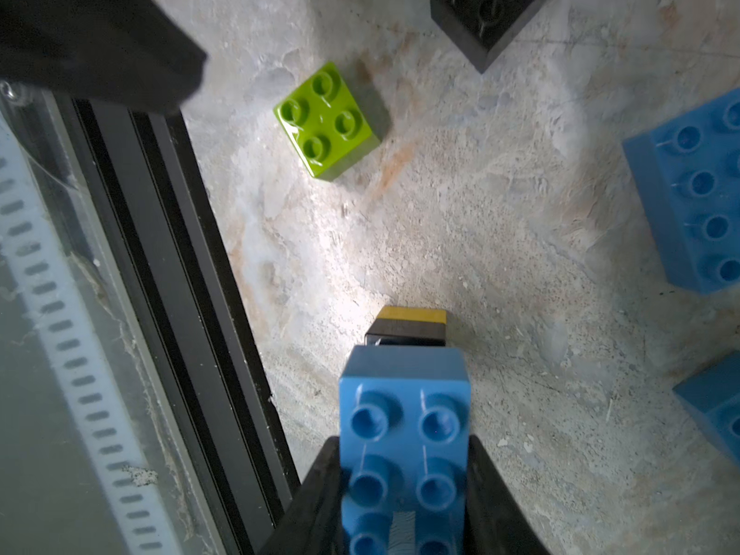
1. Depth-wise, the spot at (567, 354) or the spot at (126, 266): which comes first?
spot at (567, 354)
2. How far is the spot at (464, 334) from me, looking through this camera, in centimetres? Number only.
15.2
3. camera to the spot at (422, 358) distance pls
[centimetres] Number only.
9.2
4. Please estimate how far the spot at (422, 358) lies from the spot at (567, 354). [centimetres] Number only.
9.5
